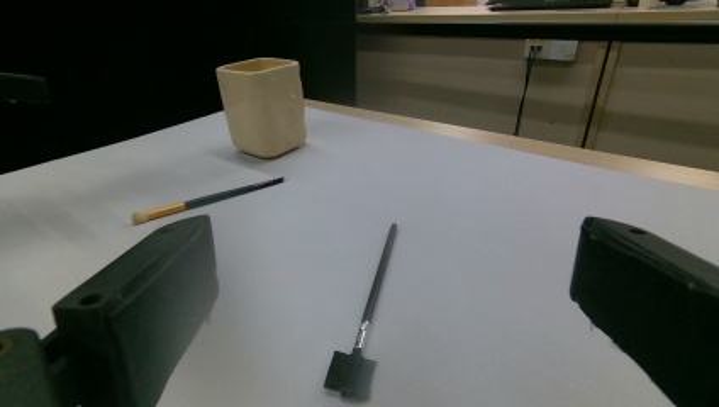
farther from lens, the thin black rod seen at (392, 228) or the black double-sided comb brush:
The thin black rod.
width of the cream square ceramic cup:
0.096 m.
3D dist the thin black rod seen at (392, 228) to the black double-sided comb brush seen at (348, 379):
0.145 m.
